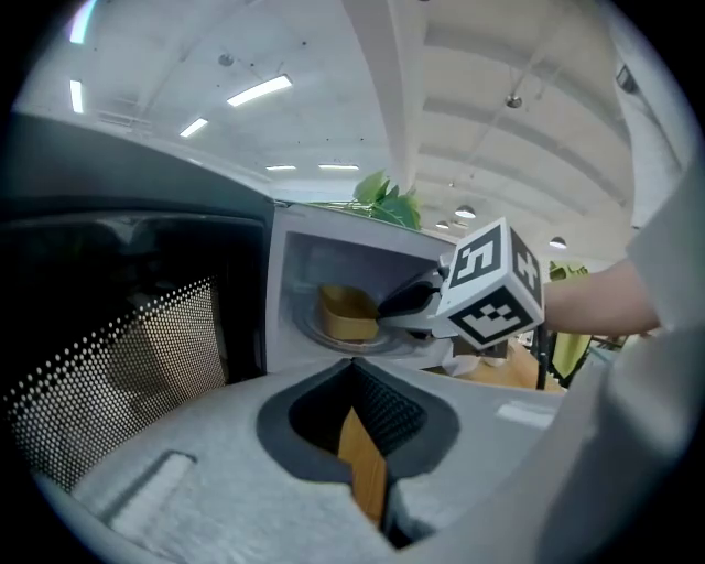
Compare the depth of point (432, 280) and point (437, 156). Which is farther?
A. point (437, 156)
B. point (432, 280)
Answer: A
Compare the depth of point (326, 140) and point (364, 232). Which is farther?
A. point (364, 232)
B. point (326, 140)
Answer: B
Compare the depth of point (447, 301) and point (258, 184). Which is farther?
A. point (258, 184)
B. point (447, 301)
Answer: A
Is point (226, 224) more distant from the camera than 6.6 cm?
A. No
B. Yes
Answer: B
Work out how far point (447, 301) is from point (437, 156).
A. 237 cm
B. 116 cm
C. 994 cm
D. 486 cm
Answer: D
